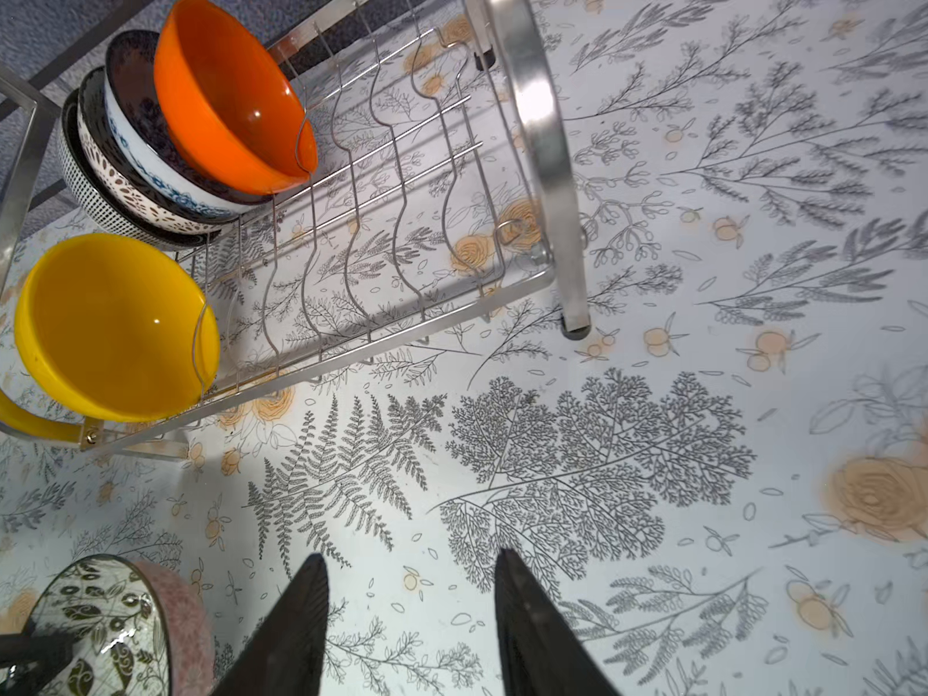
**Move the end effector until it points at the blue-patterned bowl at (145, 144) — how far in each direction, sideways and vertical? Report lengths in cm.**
left: 15.5 and up: 8.7

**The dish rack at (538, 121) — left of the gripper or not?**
No.

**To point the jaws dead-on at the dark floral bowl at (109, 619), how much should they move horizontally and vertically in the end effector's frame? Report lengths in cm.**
left: 17.4 and down: 14.3

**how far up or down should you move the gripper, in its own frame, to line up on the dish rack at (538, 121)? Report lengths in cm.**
up: 9.3

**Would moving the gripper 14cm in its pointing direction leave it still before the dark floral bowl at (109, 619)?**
No.

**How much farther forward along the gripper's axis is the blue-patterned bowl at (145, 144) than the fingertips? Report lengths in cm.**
18.9

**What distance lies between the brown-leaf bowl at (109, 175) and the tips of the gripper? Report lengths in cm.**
28.2

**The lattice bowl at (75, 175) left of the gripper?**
Yes.

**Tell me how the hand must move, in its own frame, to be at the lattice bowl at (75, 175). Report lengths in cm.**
left: 21.2, up: 7.1 and forward: 20.2

